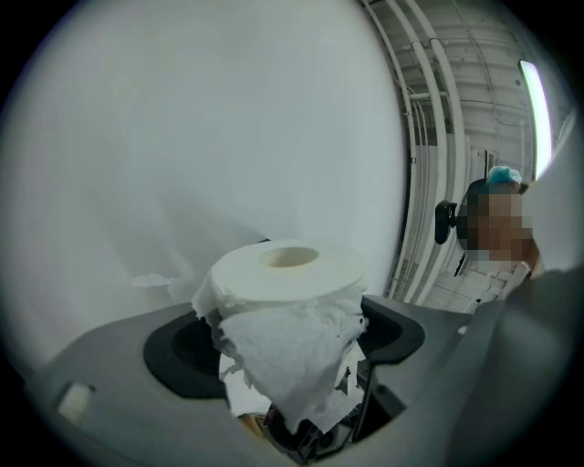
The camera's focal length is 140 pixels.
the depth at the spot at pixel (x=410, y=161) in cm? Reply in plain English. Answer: 103.5 cm from the camera.
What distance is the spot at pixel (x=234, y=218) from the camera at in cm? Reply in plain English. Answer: I'd estimate 20.5 cm.
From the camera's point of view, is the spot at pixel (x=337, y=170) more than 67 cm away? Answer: no
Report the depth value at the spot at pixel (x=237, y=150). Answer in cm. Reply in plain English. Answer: About 18.1 cm from the camera.
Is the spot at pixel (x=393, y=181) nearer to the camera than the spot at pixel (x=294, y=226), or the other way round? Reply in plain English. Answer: The spot at pixel (x=294, y=226).
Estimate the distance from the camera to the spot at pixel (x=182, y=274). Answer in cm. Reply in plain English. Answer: I'd estimate 17.1 cm.
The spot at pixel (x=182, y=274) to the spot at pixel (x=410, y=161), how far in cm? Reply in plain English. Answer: Close to 176.7 cm.
